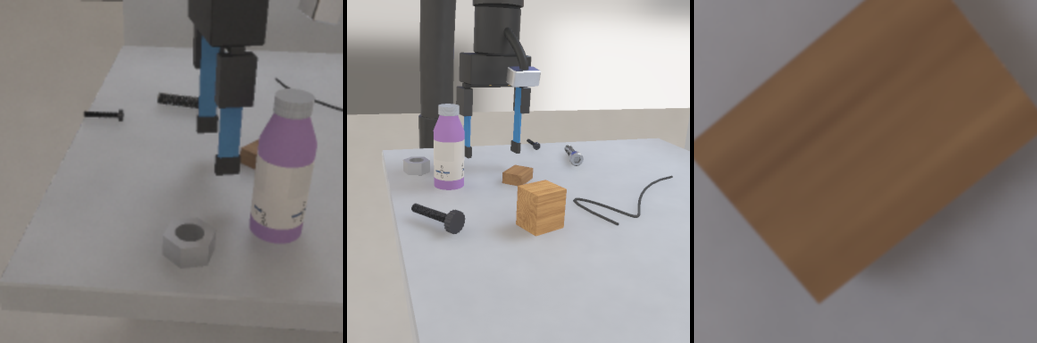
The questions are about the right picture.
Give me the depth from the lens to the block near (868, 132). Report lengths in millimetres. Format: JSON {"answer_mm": 142}
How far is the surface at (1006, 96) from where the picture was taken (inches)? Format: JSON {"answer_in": 5.5}
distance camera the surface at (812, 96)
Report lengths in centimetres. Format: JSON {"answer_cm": 14.2}
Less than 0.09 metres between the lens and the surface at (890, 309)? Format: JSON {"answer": false}
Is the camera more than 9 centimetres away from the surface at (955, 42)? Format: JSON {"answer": true}
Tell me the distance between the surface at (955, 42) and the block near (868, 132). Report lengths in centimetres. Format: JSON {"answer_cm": 2.0}
